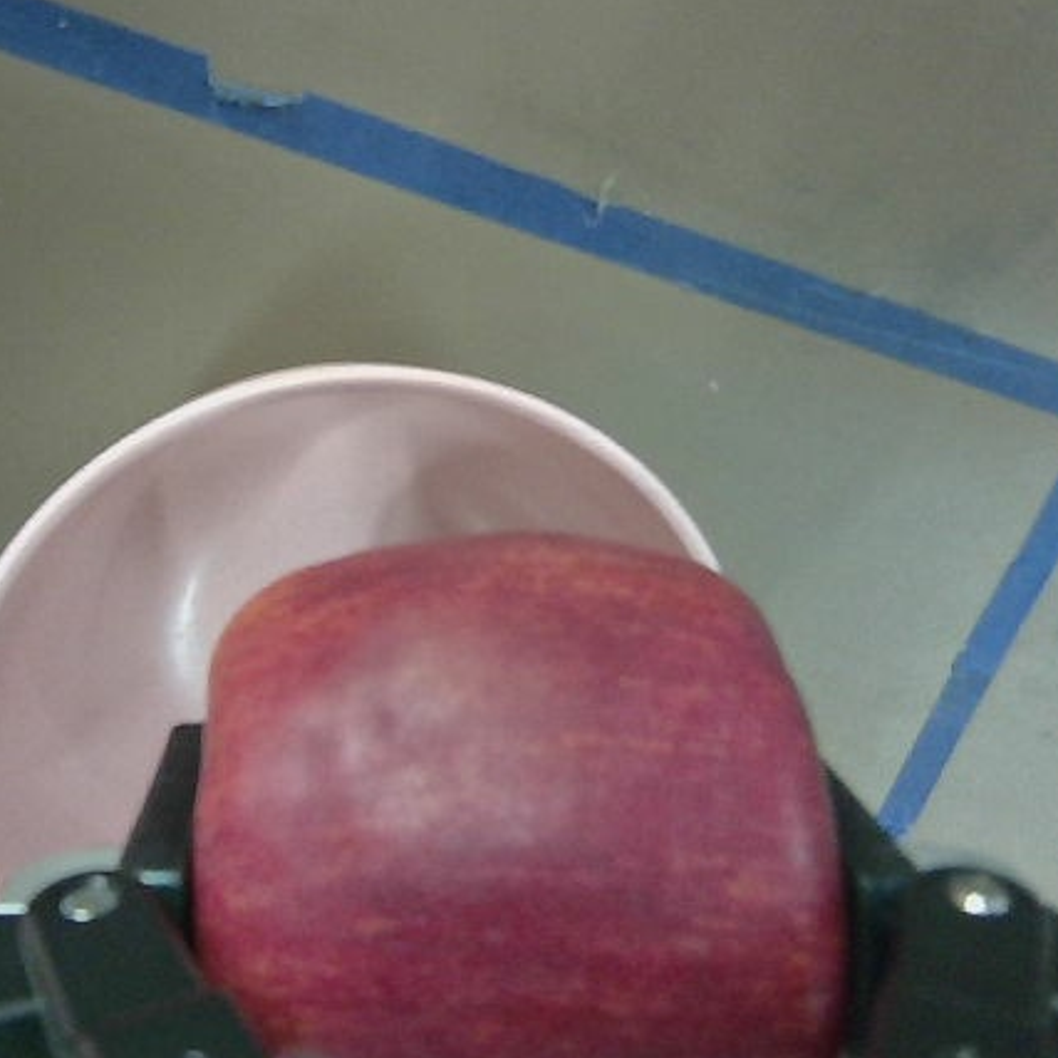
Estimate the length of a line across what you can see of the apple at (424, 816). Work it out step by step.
Actual span: about 6.5 cm
Edge pixels: (196, 816), (831, 816)
Apparent span = 831 - 196 = 635 px
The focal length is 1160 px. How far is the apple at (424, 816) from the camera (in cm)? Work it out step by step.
Depth = focal length * actual span / apparent span = 1160 * 6.5 / 635 = 11.9 cm
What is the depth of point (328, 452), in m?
0.21
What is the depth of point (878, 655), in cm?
24.5
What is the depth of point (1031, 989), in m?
0.09
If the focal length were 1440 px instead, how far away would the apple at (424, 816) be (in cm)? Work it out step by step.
Depth = focal length * actual span / apparent span = 1440 * 6.5 / 635 = 14.7 cm
